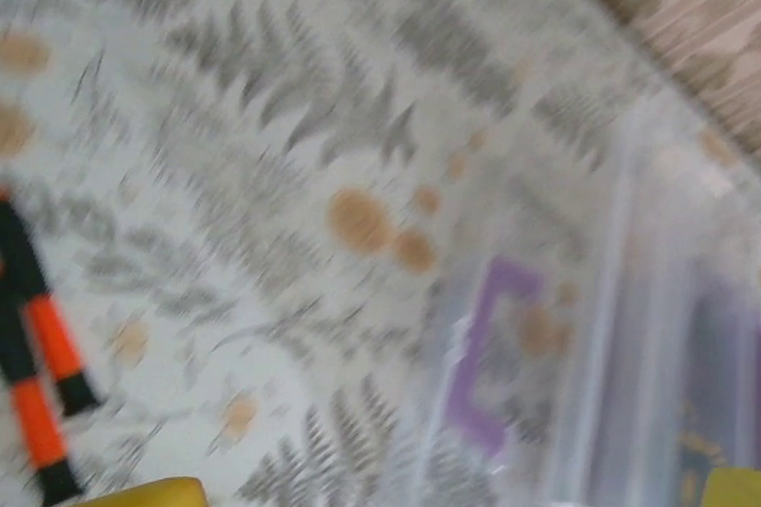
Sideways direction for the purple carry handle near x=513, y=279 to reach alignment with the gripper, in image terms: left.
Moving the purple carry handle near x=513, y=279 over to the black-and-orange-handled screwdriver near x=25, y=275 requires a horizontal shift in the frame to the left.
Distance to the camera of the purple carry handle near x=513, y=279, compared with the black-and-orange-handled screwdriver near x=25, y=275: farther.
